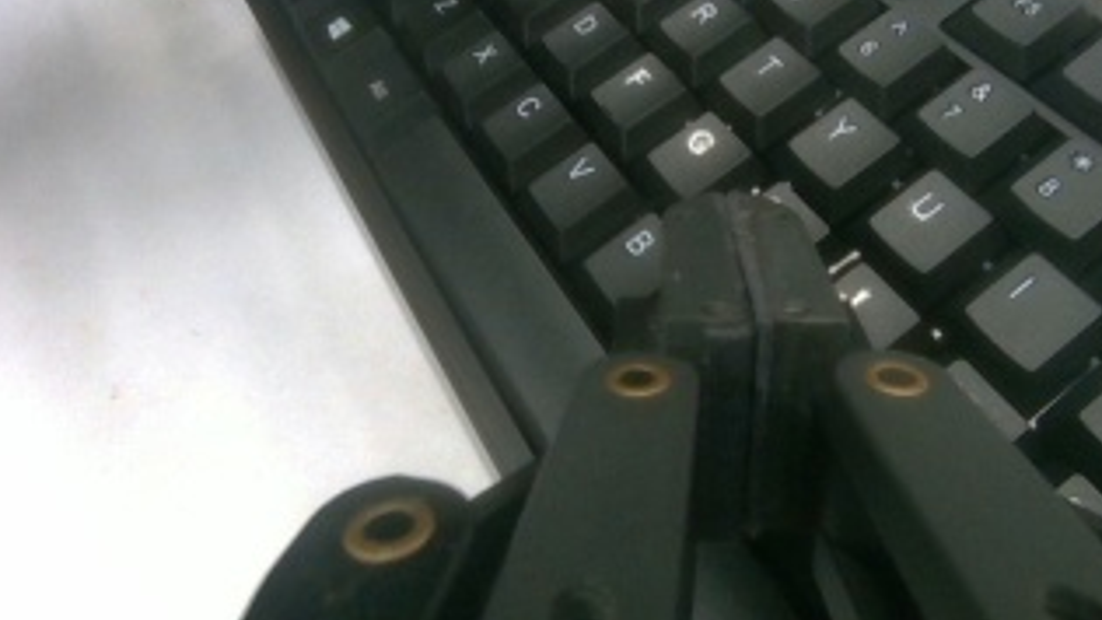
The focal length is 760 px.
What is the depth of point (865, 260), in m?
0.116
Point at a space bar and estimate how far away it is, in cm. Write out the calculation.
Location: (526, 331)
Edge pixels: (449, 302), (533, 252)
Size in pixels = √((533 − 449)² + (302 − 252)²) = 98 px
Physical size ≈ 1.6 cm
Depth = focal length × physical size / size in pixels = 760 × 1.6 / 98 = 12.4 cm
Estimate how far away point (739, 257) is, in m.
0.086
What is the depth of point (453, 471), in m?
0.129
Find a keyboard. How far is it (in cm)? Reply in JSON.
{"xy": [659, 8], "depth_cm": 15.0}
